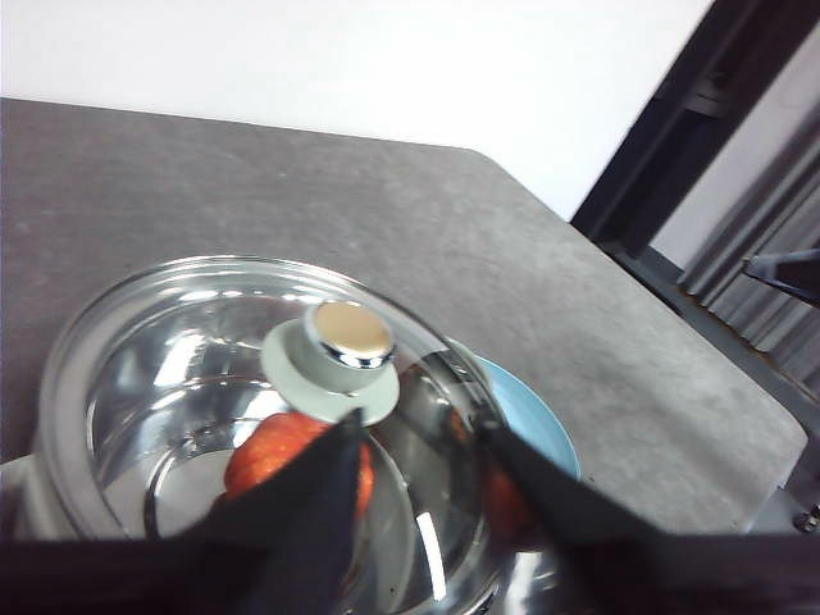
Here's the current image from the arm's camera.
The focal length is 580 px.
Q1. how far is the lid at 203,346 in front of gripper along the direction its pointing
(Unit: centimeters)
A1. 20.7 cm

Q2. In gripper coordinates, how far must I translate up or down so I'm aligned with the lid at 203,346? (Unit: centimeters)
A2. down: 7.3 cm

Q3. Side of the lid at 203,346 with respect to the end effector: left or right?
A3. left

